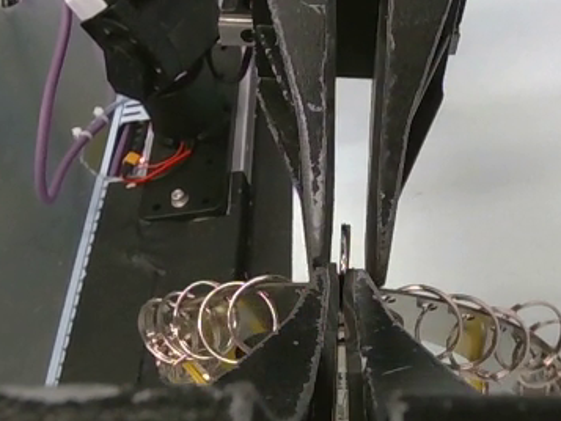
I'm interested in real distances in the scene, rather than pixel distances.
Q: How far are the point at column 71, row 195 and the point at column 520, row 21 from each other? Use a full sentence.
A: The real-world distance between the point at column 71, row 195 and the point at column 520, row 21 is approximately 42.1 centimetres.
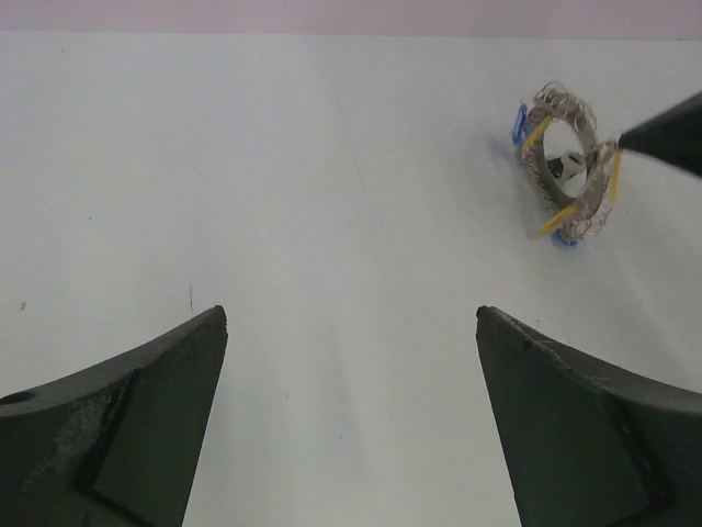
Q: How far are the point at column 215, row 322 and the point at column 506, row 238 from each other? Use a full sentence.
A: The real-world distance between the point at column 215, row 322 and the point at column 506, row 238 is approximately 40.9 centimetres.
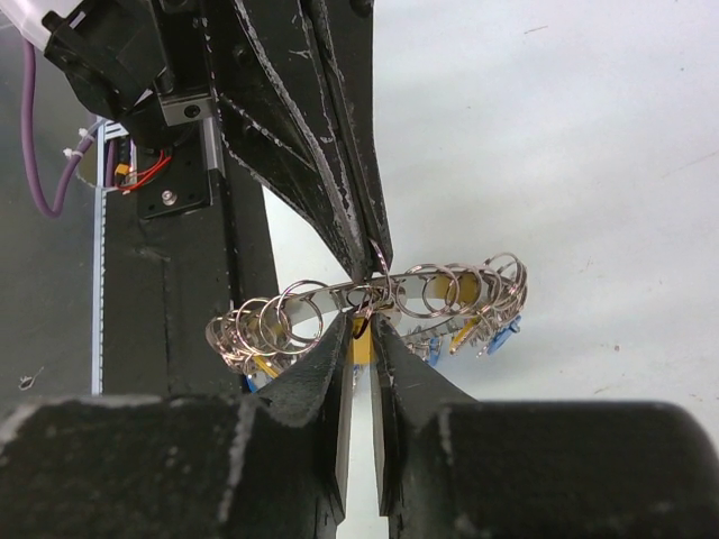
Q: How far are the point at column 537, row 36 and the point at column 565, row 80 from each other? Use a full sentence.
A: The real-world distance between the point at column 537, row 36 and the point at column 565, row 80 is approximately 6.5 centimetres.
